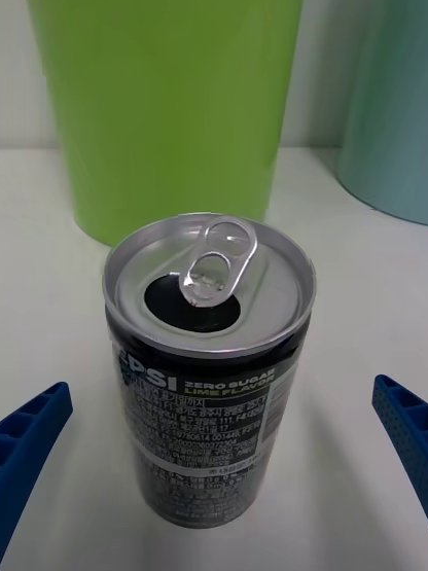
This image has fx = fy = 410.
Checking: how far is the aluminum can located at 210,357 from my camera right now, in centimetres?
8.2 cm

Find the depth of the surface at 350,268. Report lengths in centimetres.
27.2 cm

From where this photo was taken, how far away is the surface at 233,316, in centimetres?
9.1 cm

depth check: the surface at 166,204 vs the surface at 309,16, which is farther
The surface at 309,16

